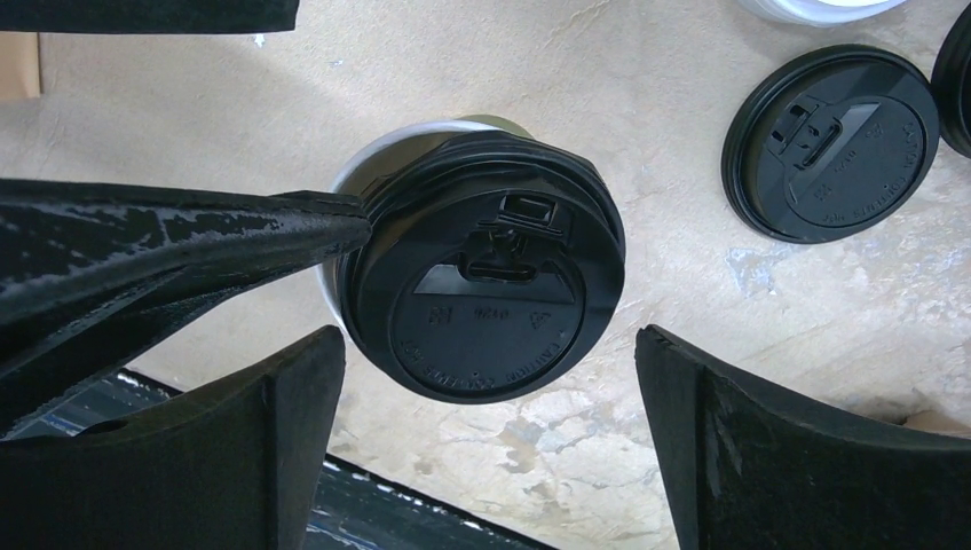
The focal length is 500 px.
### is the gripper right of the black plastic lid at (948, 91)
Nope.

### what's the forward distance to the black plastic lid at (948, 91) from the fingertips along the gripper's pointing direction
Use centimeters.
11 cm.

